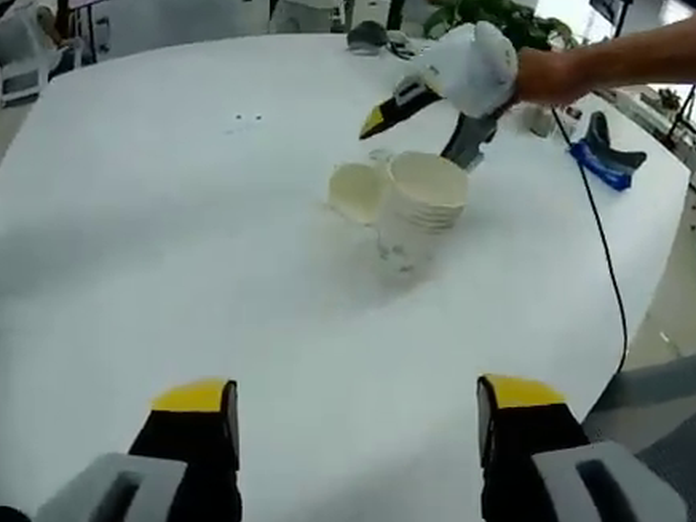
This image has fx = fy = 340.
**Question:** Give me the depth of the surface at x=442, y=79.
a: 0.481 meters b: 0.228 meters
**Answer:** b

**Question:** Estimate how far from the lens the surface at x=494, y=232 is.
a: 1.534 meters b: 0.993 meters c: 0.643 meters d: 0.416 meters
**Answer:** d

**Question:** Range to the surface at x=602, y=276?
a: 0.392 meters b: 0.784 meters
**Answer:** a

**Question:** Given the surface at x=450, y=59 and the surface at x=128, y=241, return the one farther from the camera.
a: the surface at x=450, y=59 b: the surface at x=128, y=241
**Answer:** b

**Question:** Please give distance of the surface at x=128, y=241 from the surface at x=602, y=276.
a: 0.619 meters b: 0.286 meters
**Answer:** a

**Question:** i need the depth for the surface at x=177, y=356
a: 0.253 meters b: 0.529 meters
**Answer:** a

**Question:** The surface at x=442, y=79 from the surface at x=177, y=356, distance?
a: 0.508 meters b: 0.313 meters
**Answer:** b

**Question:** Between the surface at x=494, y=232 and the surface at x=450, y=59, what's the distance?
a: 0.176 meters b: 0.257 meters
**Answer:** b

